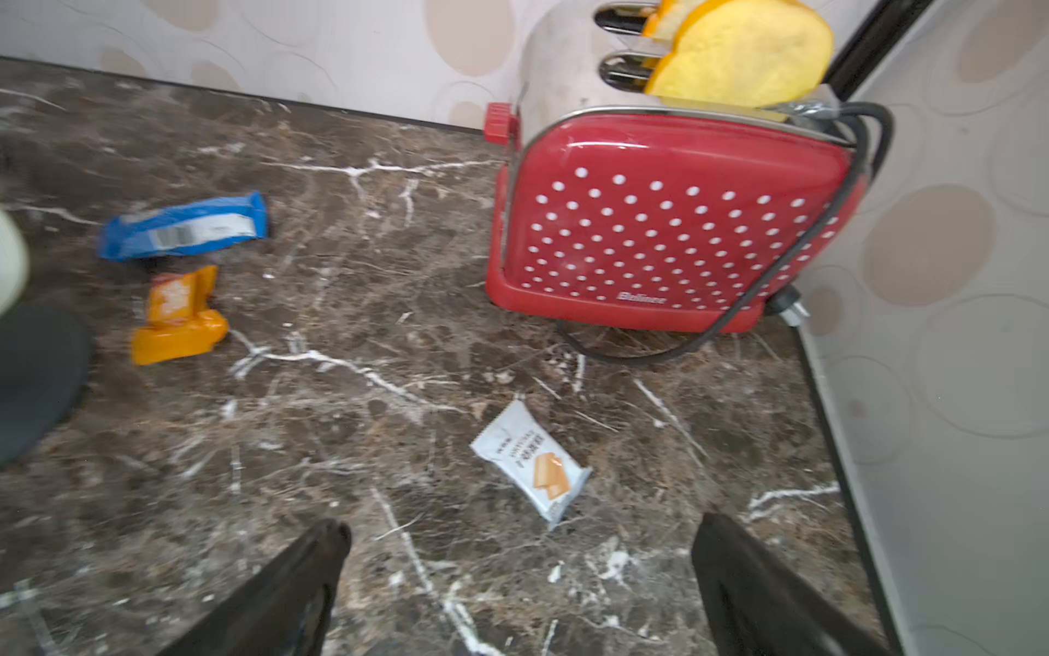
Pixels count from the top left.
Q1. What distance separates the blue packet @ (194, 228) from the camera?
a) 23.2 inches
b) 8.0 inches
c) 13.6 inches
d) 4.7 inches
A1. c) 13.6 inches

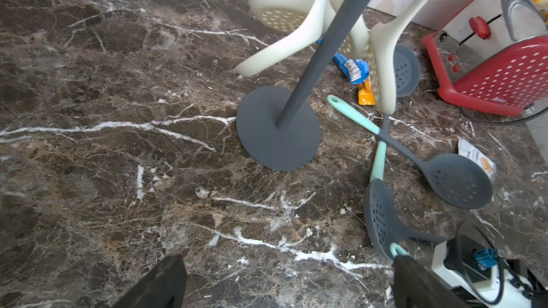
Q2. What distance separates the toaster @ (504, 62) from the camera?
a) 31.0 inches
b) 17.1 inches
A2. b) 17.1 inches

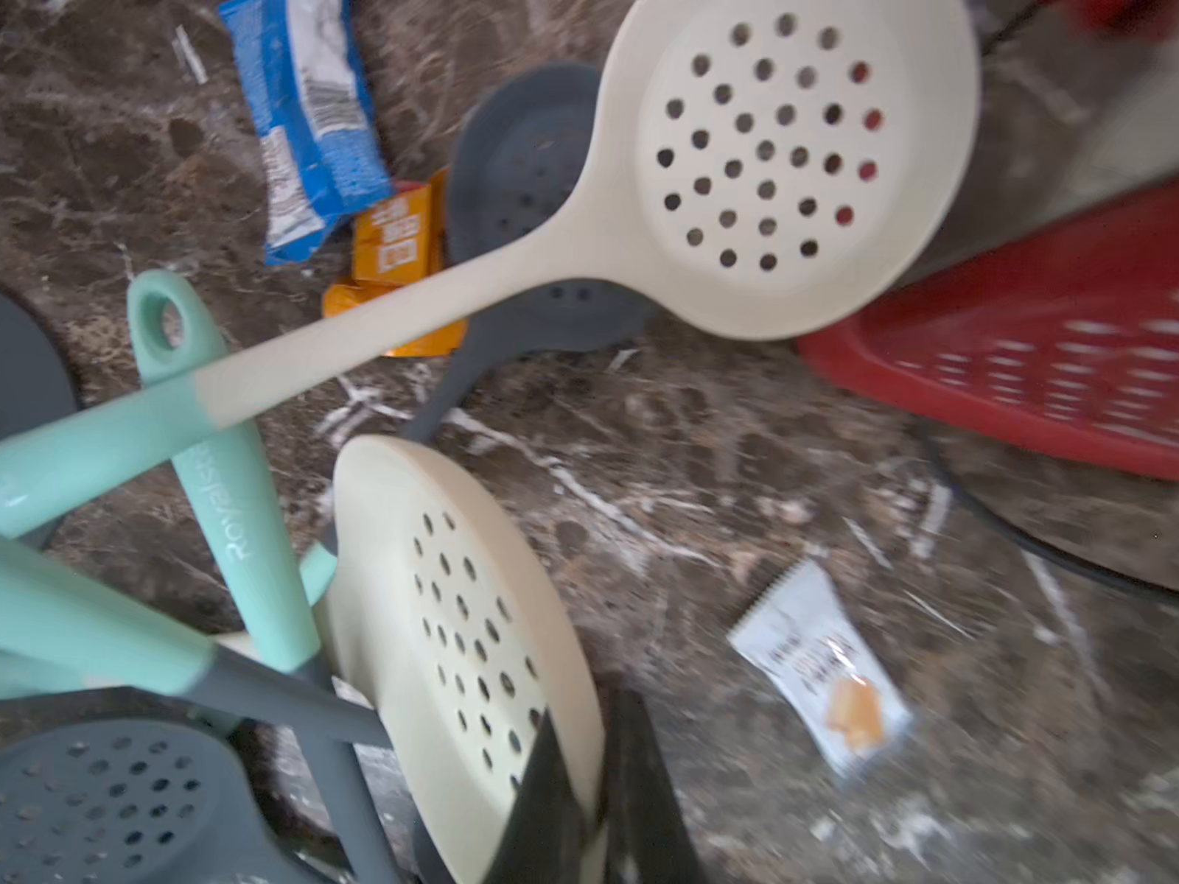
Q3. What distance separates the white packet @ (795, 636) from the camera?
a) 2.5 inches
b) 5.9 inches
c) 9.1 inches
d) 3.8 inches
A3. c) 9.1 inches

